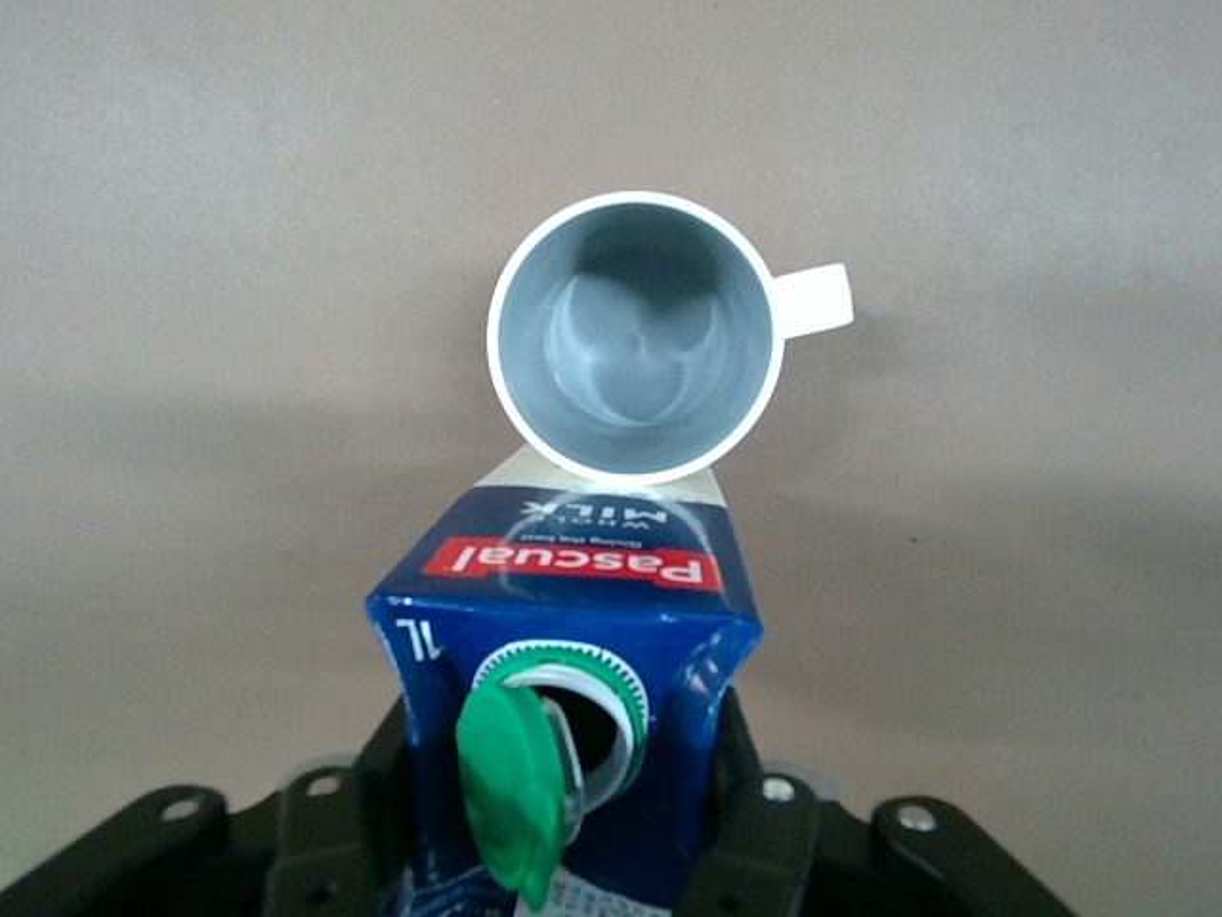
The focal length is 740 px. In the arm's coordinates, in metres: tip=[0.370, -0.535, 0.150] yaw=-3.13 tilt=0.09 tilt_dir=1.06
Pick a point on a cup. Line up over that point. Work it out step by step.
Cup: pixel (642, 323)
Spot straight below the gripper: (570, 746)
Gap right in the picture ≈ 0.016 m
Gap up in the picture ≈ 0.095 m
Picture right, in the arm's axes = (cos(yaw), sin(yaw)) = (cos(-3.13), sin(-3.13)) = (-1.000, -0.012)
Picture up, in the arm's axes = (-sin(yaw), cos(yaw)) = (0.012, -1.000)
Move = gap right * picture right + gap up * picture up = 0.016 * (-1.000, -0.012) + 0.095 * (0.012, -1.000) = (-0.015, -0.095) m
Goal = tip + move = (0.370, -0.535) + (-0.015, -0.095) = (0.355, -0.630) m
Distance to move = sqrt((-0.015)^2 + (-0.095)^2) = 0.096 m
Lined up before the move (within 0.02 m)? 0.096 >= 0.02, so no
